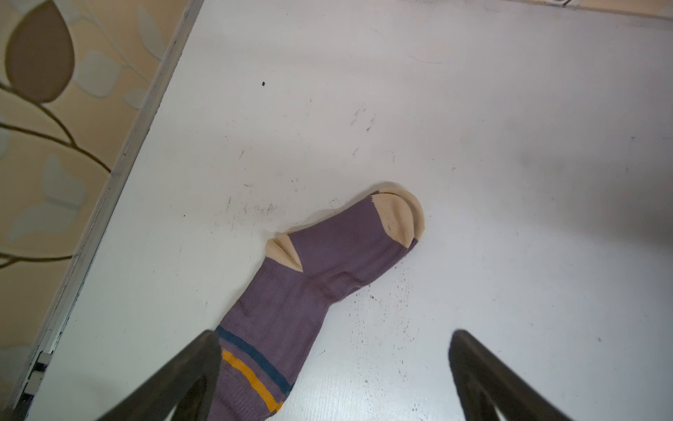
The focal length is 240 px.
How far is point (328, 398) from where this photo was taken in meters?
0.252

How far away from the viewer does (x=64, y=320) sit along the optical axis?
28.1cm

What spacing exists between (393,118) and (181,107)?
316 millimetres

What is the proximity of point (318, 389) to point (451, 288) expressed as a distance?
18.5 centimetres

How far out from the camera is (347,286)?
0.262m

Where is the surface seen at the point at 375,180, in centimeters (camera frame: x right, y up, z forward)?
(5.3, 3.8, 31.5)

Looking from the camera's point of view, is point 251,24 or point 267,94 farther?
point 251,24

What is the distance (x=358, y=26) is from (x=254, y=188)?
30.5 centimetres

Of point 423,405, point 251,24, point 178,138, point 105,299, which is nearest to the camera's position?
point 423,405

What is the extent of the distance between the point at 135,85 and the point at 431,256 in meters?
0.519

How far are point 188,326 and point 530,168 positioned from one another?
0.473 metres

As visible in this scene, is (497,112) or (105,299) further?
(497,112)

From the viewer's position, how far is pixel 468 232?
11.61 inches

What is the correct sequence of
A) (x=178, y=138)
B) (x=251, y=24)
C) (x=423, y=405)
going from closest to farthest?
(x=423, y=405), (x=178, y=138), (x=251, y=24)

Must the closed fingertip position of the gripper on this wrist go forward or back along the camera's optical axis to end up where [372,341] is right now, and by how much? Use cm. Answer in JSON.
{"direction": "forward", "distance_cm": 17.1}

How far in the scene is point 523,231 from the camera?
0.963ft

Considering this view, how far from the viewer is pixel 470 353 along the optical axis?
0.080m

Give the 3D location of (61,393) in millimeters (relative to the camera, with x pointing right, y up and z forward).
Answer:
(-301, -187, 256)

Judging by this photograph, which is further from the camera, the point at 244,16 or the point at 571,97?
the point at 244,16

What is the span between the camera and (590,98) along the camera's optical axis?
34.4cm

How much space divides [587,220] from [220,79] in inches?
21.28

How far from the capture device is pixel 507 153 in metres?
0.323

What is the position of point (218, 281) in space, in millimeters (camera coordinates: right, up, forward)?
(-142, -81, 284)

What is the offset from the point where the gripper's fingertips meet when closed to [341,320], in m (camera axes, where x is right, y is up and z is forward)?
(0.007, -0.068, 0.178)

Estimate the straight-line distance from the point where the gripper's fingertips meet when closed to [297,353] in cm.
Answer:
19.3

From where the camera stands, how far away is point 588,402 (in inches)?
9.67

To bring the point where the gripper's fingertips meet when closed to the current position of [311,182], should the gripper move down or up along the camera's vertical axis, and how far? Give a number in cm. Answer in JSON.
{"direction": "up", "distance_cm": 8.6}
